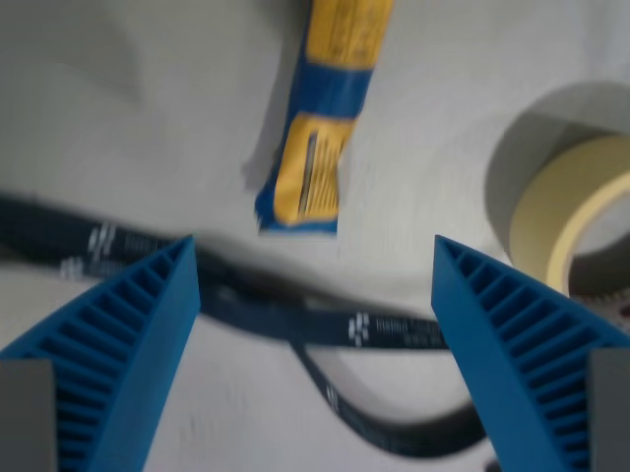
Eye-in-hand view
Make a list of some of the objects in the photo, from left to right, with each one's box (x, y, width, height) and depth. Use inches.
1. black lanyard: [0, 194, 485, 264], 11.5 in
2. blue and yellow tube: [256, 0, 138, 233], 9.2 in
3. masking tape roll: [509, 137, 121, 158], 10.4 in

